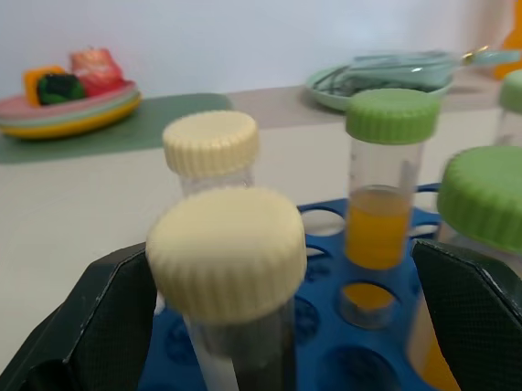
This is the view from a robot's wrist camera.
Input: What's the depth of the cream cap seen at column 225, row 253 in this frame?
Output: 2.7 inches
Input: Does the cream cap seen at column 225, row 253 fit in 3 inches of space side to side?
Output: Yes
